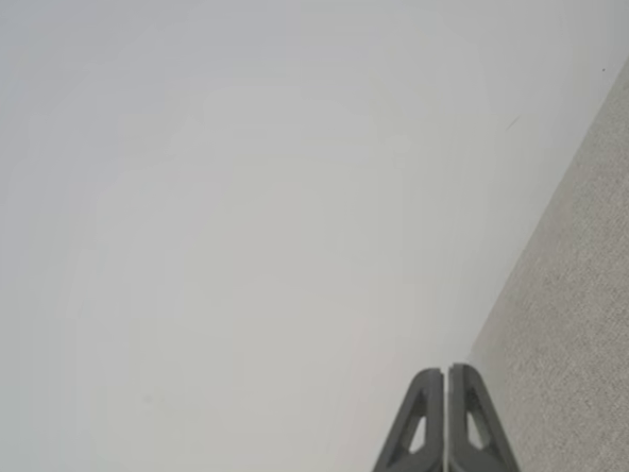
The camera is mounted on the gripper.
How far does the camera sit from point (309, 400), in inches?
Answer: 26.5in.
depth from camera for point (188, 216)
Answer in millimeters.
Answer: 593mm.
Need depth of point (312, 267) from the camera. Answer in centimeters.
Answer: 61.4cm.
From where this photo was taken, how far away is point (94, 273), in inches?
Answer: 24.2in.
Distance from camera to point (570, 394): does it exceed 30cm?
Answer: No.
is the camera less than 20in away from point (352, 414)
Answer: No.
